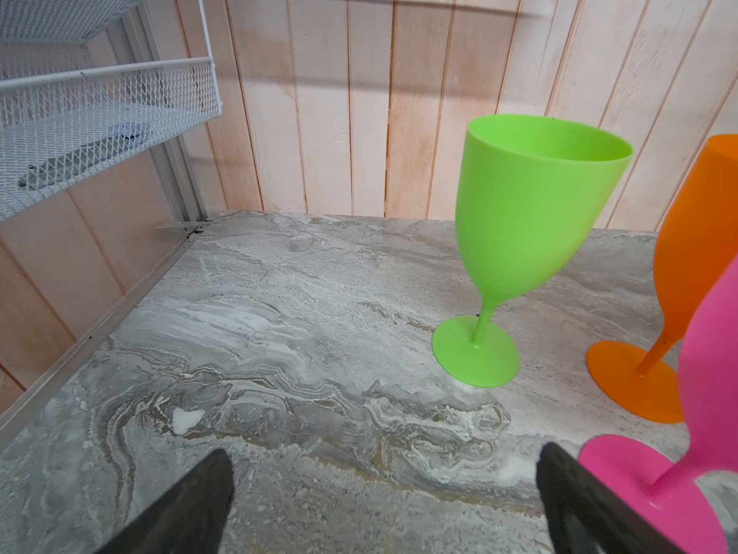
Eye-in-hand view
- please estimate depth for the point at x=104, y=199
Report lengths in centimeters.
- 35.7 cm.
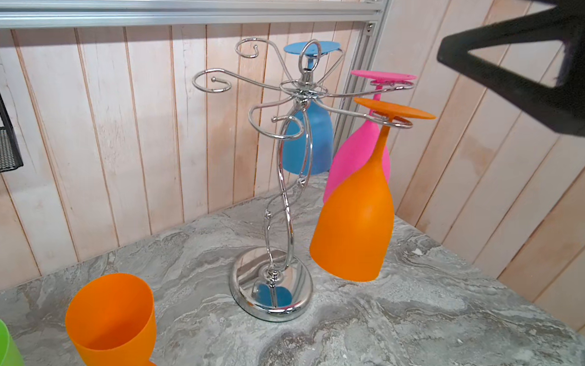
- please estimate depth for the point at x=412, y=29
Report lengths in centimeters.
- 76.1 cm.
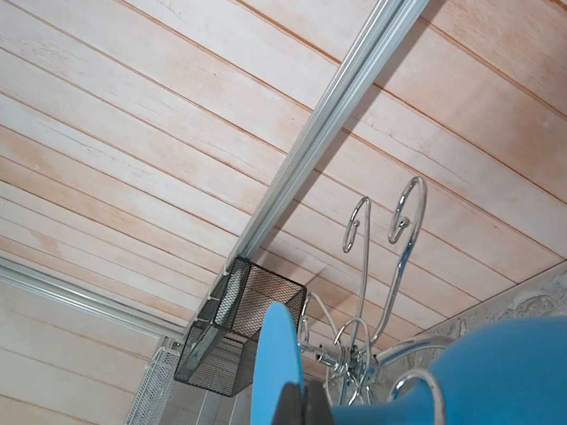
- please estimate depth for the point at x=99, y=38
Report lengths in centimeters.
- 42.0 cm.
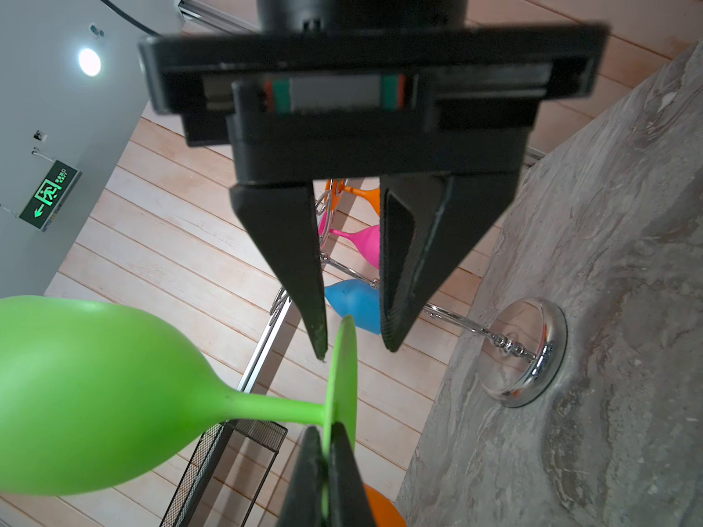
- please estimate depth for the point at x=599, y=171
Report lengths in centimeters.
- 45.7 cm.
